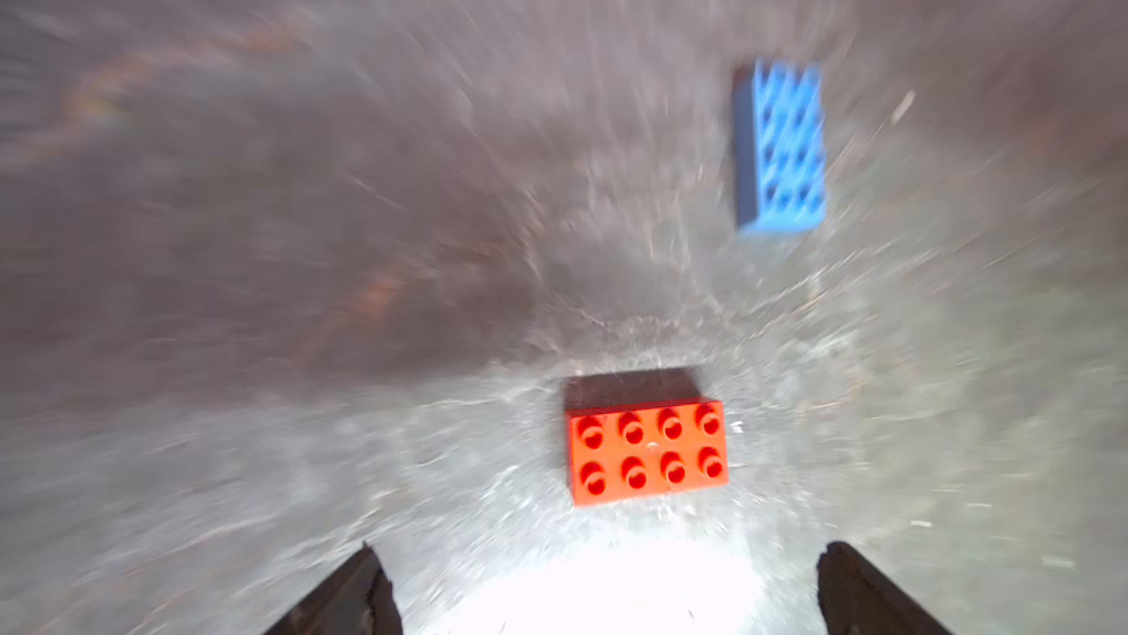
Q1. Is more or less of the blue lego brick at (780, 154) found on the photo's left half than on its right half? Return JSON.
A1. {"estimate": "less"}

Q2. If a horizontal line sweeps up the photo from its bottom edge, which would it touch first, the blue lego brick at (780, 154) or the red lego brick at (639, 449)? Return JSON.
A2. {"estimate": "the red lego brick"}

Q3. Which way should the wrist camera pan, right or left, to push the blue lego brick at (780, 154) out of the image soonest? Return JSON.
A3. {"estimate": "left"}

